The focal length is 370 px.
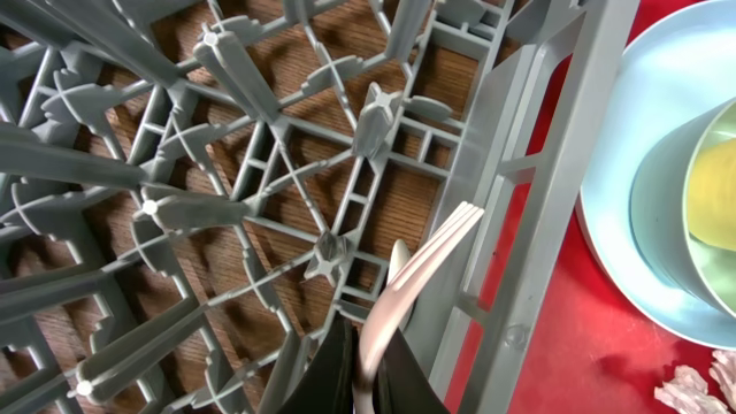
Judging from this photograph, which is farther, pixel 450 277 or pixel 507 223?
pixel 507 223

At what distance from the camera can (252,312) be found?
0.643 ft

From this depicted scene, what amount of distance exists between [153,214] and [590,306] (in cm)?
21.9

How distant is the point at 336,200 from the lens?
0.640 ft

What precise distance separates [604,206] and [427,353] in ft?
0.419

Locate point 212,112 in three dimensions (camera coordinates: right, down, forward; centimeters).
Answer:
(-8.0, -4.9, 18.9)

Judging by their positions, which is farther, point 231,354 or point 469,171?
point 231,354

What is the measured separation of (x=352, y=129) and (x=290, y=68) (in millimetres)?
45

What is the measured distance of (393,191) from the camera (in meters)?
0.196

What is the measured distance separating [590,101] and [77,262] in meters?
0.221

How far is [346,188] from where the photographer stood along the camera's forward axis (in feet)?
0.606

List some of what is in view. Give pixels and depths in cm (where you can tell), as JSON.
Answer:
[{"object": "grey dishwasher rack", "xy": [207, 173], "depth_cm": 17.5}, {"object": "white fork", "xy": [401, 276]}]

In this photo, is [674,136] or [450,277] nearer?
[450,277]

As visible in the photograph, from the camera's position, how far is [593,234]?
7.67 inches

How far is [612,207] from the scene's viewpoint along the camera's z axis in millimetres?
199

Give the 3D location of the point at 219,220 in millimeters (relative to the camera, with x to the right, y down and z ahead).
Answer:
(-64, 5, 158)

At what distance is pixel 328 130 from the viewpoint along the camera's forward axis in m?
0.183

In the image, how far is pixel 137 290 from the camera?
19.2 cm
